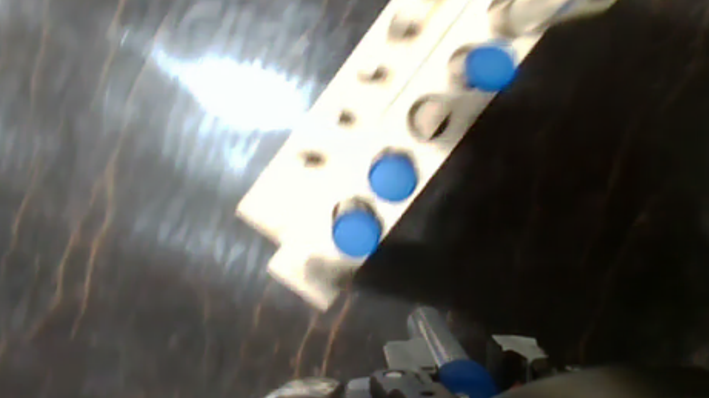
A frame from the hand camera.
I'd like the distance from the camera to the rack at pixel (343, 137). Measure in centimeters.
38.7
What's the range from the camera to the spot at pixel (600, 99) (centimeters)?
40.2
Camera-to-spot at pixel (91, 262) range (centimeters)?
40.1
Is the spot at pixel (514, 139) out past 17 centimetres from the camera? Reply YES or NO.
YES.
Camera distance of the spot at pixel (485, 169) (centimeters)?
40.4
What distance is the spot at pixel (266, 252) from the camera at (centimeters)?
40.4
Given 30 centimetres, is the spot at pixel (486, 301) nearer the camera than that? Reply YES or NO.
NO.
